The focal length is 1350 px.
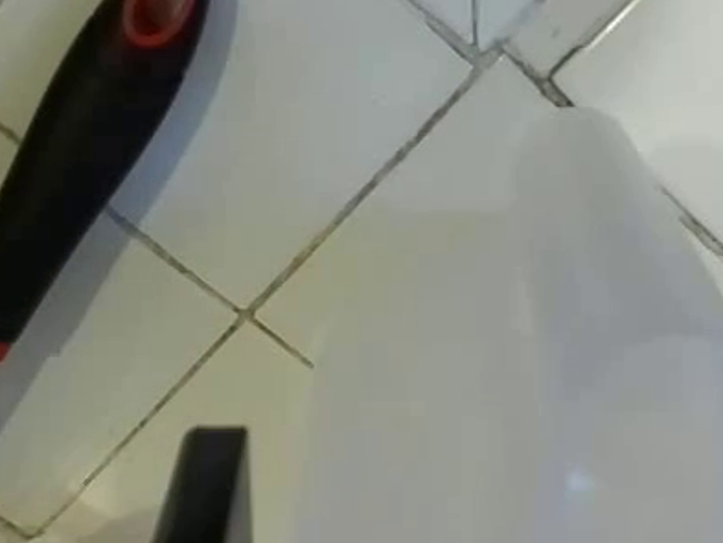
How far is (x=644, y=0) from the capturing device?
36.3 cm

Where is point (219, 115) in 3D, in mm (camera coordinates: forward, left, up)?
(380, 40, 44)

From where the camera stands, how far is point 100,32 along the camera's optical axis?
0.352 metres

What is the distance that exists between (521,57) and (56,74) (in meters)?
0.128

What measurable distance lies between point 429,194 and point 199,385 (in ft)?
0.311

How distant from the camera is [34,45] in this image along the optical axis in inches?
14.68

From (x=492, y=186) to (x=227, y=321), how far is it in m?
0.090

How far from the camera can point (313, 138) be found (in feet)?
1.254

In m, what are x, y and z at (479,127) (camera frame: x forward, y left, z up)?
(0.379, -0.033, 0.040)

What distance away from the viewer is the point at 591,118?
37.4cm

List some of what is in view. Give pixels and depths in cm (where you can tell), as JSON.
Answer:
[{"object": "black slotted spatula", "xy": [67, 153], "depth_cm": 36.2}, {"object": "jug", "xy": [506, 427]}]

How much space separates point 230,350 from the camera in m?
0.411

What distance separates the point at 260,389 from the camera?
1.368ft

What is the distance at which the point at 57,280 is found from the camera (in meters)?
0.403
